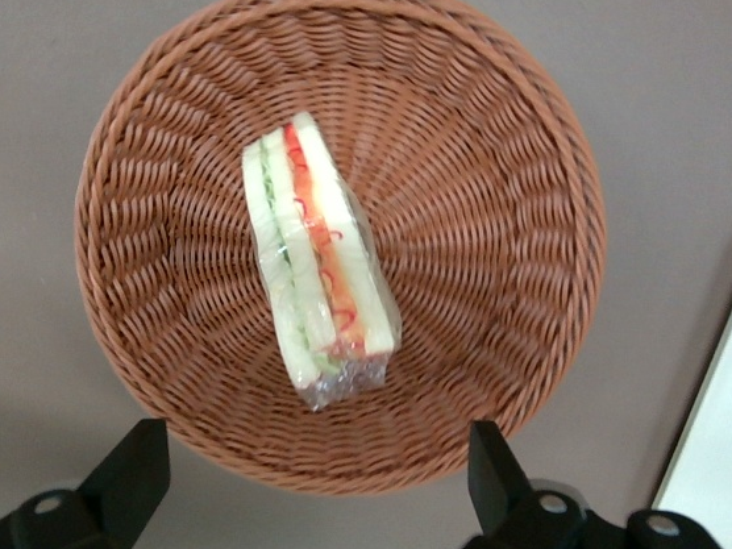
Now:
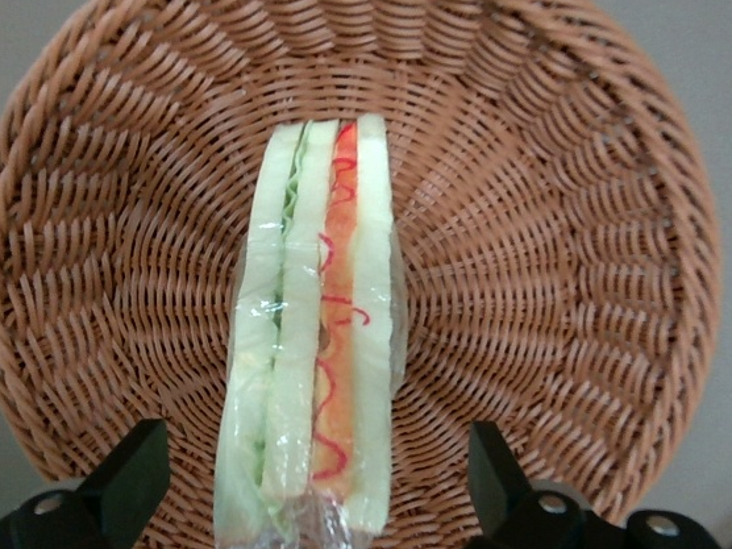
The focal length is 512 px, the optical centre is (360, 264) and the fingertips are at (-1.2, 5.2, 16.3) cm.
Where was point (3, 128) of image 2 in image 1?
[79, 221]
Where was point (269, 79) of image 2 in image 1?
[227, 121]
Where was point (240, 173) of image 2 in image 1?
[234, 190]
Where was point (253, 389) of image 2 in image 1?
[285, 298]
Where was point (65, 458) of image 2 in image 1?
[199, 428]
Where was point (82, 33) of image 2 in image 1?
[102, 142]
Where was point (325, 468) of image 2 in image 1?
[344, 323]
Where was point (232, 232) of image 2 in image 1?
[245, 232]
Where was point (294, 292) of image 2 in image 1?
[290, 237]
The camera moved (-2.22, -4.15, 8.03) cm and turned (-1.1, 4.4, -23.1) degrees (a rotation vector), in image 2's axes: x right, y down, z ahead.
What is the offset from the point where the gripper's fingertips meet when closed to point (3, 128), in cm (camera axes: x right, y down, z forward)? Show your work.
Same point in image 1: (79, 221)
Lens distortion: small
Without the rotation = (79, 221) rotated by (1.1, -4.4, 23.1) degrees = (69, 89)
Shift in x = 69 - 3 = 66 px
Pixels from centre = 69 - 360 = -291 px
Depth = (focal length * move right - pixels from centre * move ahead) / shift = (512 * (-2.22) - (-291) * 8.03) / 66 = (-1136.64 - (-2336.73)) / 66 = 1200.09 / 66 = 18.2 cm
Right of the camera = (x - centre x) * depth / focal length = (3 - 360) * 18.2 / 512 = -12.7 cm
Down from the camera = (y - centre y) * depth / focal length = (128 - 264) * 18.2 / 512 = -4.8 cm
Offset = (right, down, depth) - fingertips = (-12.7, -4.8, 18.2) - (-1.2, 5.2, 16.3) = (-11.5, -10.0, 1.9) cm
If I closed now, would that point be between the fingertips? no
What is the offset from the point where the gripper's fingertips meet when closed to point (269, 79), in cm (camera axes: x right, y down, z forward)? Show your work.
Same point in image 1: (227, 121)
Lens distortion: small
Without the rotation = (227, 121) rotated by (1.1, -4.4, 23.1) degrees = (255, 58)
Shift in y = 58 - 79 = -21 px
Pixels from centre = 58 - 264 = -206 px
Depth = (focal length * move down - pixels from centre * move ahead) / shift = (512 * (-4.15) - (-206) * 8.03) / (-21) = (-2124.8 - (-1654.18)) / (-21) = -470.62 / (-21) = 22.4 cm
Right of the camera = (x - centre x) * depth / focal length = (269 - 360) * 22.4 / 512 = -4.0 cm
Down from the camera = (y - centre y) * depth / focal length = (79 - 264) * 22.4 / 512 = -8.1 cm
Offset = (right, down, depth) - fingertips = (-4.0, -8.1, 22.4) - (-1.2, 5.2, 16.3) = (-2.8, -13.3, 6.1) cm
If I closed now, would that point be between the fingertips? no
